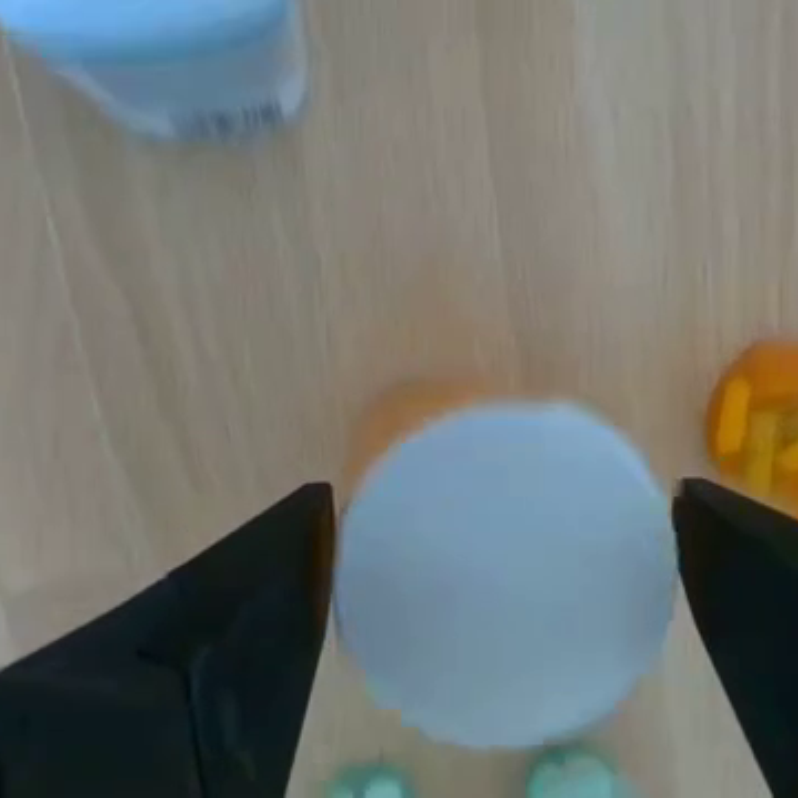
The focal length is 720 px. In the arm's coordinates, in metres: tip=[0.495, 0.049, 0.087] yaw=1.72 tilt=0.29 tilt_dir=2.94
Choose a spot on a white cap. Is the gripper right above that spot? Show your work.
White cap: pixel (504, 586)
Going straight down, the gripper lands at: (502, 517)
Offset right in the image: about -0.005 m
Offset up in the image: about -0.003 m
Image right, in the arm's axes = (cos(yaw), sin(yaw)) = (cos(1.72), sin(1.72)) = (-0.149, 0.989)
Image up, in the arm's axes = (-sin(yaw), cos(yaw)) = (-0.989, -0.149)
Move = offset right * image right + offset up * image up = -0.005 * (-0.149, 0.989) + (-0.003) * (-0.989, -0.149) = (0.004, -0.004) m
Target = tip + move = (0.495, 0.049) + (0.004, -0.004) = (0.499, 0.045) m
Length of the move = sqrt(0.004^2 + (-0.004)^2) = 0.006 m
Lined up (within 0.02 m)? 0.006 < 0.02, so yes
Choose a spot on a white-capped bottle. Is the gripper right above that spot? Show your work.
White-capped bottle: pixel (187, 65)
Going straight down, the gripper lands at: (502, 517)
Offset right in the image: about -0.045 m
Offset up in the image: about 0.063 m
Image right, in the arm's axes = (cos(yaw), sin(yaw)) = (cos(1.72), sin(1.72)) = (-0.149, 0.989)
Image up, in the arm's axes = (-sin(yaw), cos(yaw)) = (-0.989, -0.149)
Move = offset right * image right + offset up * image up = -0.045 * (-0.149, 0.989) + 0.063 * (-0.989, -0.149) = (-0.056, -0.054) m
Target = tip + move = (0.495, 0.049) + (-0.056, -0.054) = (0.439, -0.005) m
Length of the move = sqrt((-0.056)^2 + (-0.054)^2) = 0.078 m
Lined up (within 0.02 m)? 0.078 >= 0.02, so no
